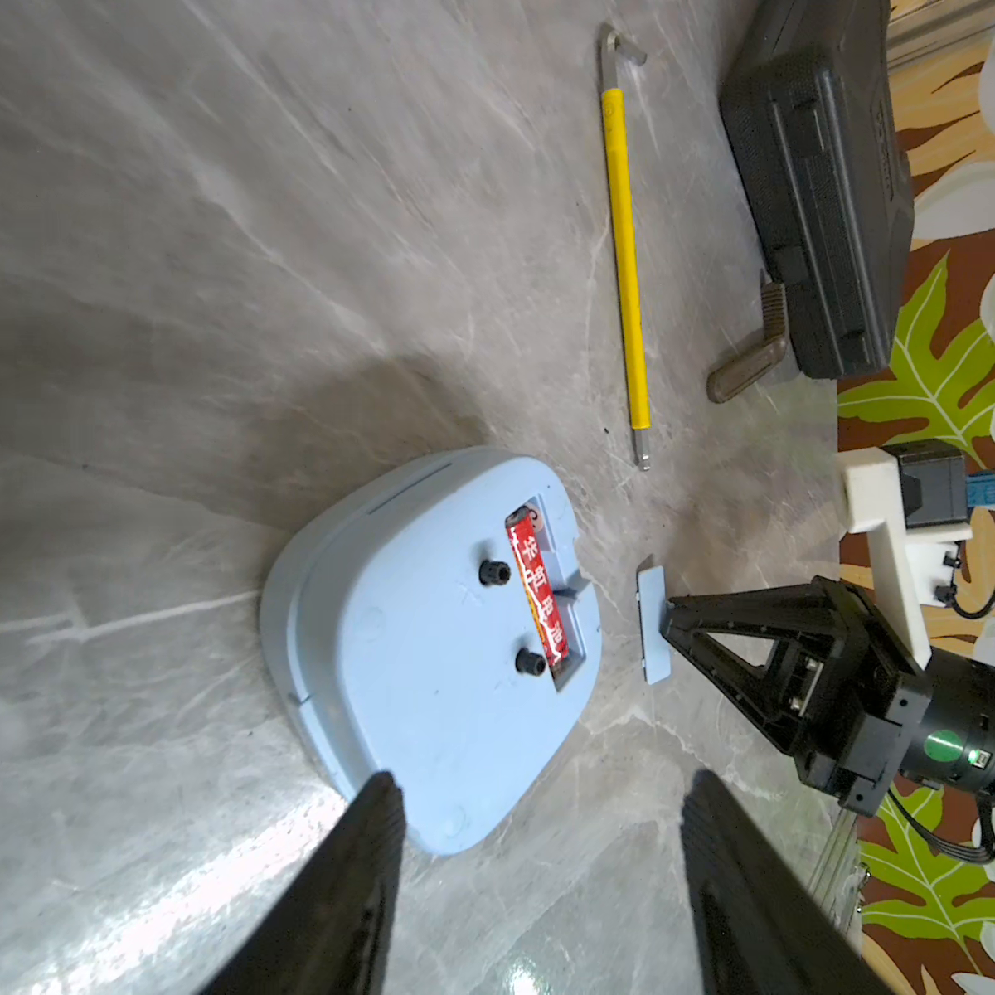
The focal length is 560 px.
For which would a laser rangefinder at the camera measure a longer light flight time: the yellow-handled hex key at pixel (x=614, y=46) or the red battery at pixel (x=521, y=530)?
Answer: the yellow-handled hex key
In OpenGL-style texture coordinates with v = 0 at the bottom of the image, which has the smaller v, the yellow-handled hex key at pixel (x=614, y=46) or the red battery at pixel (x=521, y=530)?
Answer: the red battery
